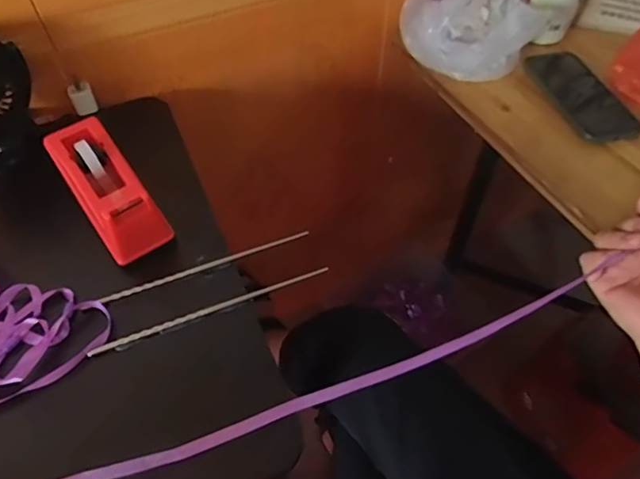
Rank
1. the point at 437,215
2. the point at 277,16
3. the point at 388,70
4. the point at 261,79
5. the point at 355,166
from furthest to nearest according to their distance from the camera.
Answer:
the point at 437,215 > the point at 355,166 > the point at 388,70 > the point at 261,79 > the point at 277,16

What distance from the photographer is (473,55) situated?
64.7 centimetres

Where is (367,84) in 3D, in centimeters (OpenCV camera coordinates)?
(7.9, -26.1, 86.0)

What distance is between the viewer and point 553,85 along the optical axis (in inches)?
33.83

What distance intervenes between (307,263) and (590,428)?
64.5 cm

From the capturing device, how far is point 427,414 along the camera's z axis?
0.52 meters

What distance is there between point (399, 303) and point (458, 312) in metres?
0.14

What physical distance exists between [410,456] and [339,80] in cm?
57.3

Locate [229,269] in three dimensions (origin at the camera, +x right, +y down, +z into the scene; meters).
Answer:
(-0.087, 0.029, 0.480)

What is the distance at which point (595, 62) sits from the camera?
0.70 m

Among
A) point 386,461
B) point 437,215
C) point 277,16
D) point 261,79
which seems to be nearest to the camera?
point 386,461

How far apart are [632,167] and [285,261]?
65.8cm

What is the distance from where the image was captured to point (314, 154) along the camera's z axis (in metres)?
0.92

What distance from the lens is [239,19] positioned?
2.200ft

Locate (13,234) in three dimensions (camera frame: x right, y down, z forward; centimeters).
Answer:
(-36.5, -0.6, 58.4)

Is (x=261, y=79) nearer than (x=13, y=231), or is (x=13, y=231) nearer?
(x=13, y=231)

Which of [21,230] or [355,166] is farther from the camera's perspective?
[355,166]

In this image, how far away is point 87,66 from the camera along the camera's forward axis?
0.62 metres

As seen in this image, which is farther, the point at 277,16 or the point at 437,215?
the point at 437,215

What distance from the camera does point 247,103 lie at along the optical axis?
0.80 metres

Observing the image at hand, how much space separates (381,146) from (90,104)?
54.2cm

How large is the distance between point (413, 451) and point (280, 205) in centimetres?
54.0

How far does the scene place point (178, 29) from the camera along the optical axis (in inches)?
25.06
